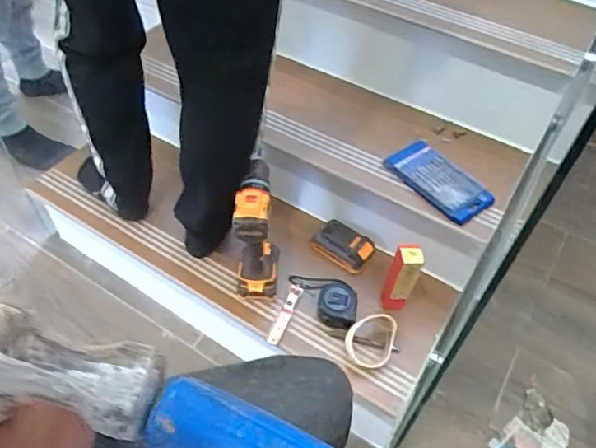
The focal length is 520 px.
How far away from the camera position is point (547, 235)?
1366 millimetres

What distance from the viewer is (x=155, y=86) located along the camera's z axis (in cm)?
112.6

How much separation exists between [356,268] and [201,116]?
0.431m

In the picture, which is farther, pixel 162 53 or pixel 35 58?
pixel 35 58

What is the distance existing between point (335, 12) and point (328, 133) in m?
0.240

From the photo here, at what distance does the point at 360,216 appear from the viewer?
1056mm

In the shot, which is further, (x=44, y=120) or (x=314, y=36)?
(x=44, y=120)

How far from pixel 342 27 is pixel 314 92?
14.3 cm

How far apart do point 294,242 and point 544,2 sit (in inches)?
26.86

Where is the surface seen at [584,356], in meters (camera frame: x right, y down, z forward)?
(0.643, 0.297, 1.179)

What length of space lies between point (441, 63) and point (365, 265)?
16.48 inches

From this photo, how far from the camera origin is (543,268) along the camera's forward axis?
131.3cm

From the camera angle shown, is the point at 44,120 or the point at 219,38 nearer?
the point at 219,38

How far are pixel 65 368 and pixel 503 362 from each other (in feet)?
3.799

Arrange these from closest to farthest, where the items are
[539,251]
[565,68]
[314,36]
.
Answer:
[565,68]
[314,36]
[539,251]

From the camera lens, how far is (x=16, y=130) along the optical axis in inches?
55.10

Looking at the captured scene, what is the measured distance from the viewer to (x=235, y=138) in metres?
0.792

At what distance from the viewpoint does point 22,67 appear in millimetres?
1578

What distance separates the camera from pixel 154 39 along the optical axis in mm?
1064

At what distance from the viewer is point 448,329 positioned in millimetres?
1021

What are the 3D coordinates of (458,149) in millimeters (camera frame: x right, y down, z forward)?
(320, -148, 1045)

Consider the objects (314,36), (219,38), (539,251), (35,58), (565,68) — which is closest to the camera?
(219,38)

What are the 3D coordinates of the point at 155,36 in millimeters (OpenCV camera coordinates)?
(-289, -379, 1062)
